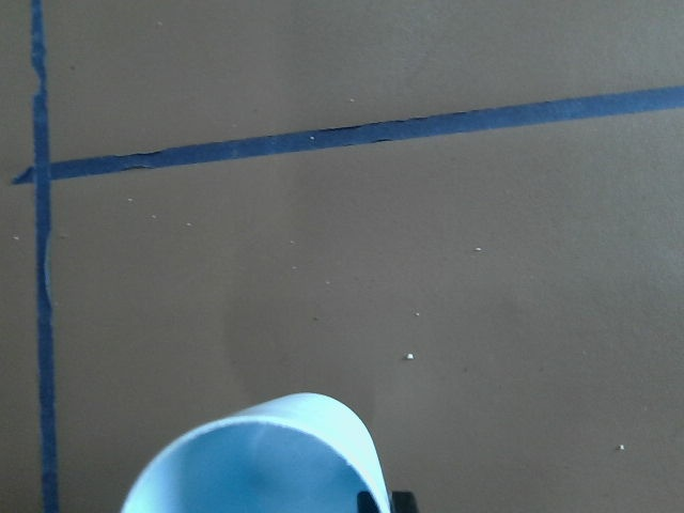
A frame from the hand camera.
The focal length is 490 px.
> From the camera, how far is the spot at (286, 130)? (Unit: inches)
11.2 in
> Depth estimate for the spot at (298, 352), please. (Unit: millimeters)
277 mm
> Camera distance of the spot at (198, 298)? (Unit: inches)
11.4 in
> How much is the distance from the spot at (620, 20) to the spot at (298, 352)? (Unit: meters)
0.246 m
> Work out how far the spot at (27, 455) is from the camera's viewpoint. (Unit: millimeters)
302 mm
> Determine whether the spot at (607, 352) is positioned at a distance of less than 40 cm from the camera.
yep
